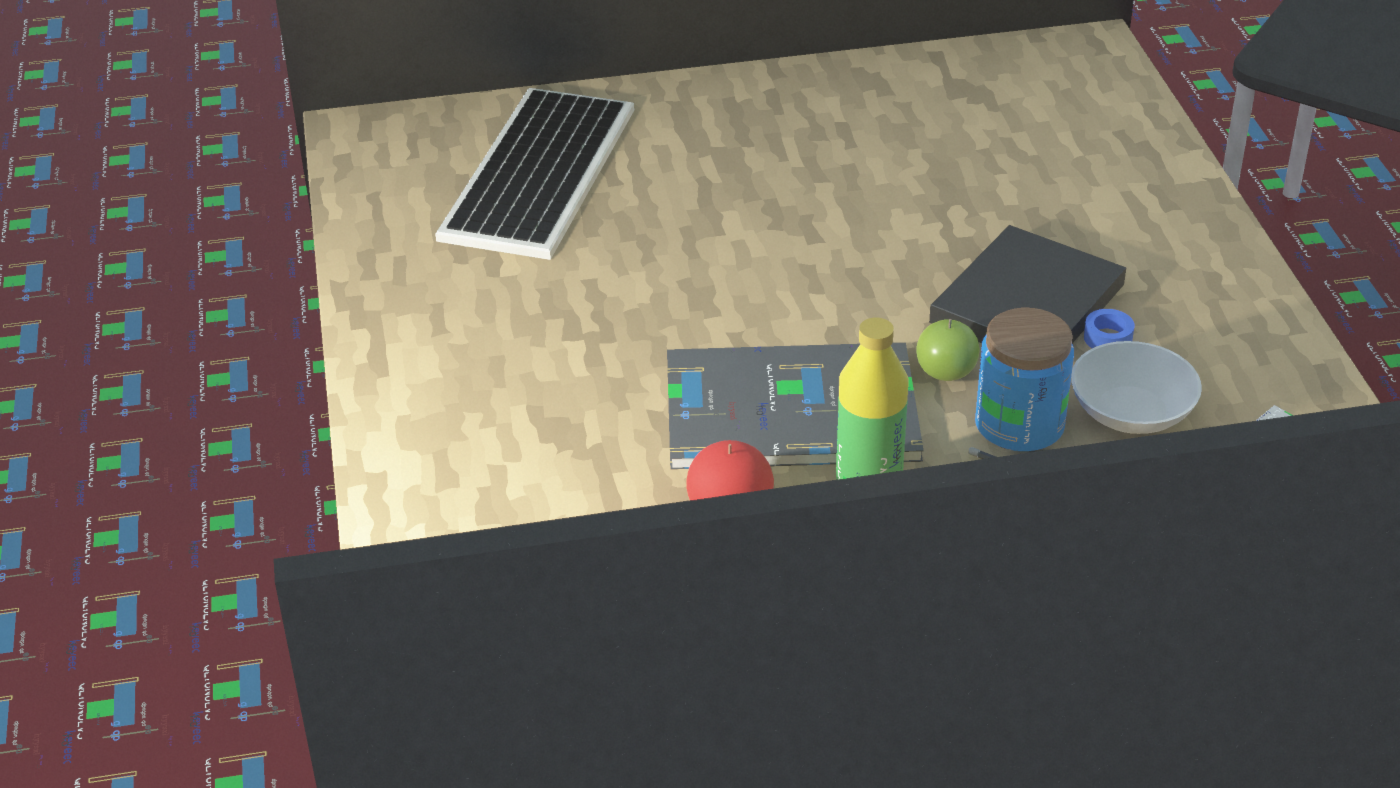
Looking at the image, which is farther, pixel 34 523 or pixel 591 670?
pixel 34 523

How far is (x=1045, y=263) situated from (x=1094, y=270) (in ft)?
0.166

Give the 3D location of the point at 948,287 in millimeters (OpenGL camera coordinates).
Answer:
(255, 109, -2178)

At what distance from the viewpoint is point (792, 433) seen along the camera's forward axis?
79.71 inches

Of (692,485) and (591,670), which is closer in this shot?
(591,670)

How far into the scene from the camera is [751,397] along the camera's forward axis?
2066 mm

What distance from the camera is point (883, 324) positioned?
1.862 m

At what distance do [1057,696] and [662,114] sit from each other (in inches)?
47.23

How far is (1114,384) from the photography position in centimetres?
208.5

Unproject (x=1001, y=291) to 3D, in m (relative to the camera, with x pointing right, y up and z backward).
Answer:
(0.308, 0.105, -2.172)

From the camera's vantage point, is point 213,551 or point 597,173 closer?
point 597,173

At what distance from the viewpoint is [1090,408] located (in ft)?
6.601

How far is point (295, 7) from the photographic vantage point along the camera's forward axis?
7.897 ft

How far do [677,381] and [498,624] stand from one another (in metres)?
0.811

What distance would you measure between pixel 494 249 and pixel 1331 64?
4.985ft

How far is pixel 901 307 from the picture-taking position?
7.196ft

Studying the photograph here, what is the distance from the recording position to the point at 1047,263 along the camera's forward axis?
2.207 m
